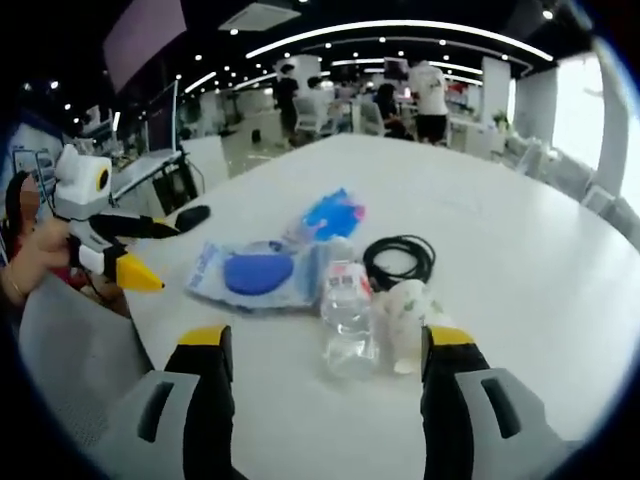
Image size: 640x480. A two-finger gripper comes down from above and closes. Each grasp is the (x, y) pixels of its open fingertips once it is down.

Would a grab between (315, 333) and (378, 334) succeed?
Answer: Yes

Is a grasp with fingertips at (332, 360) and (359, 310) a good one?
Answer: No

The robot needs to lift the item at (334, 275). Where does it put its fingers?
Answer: [[311, 318], [380, 317]]

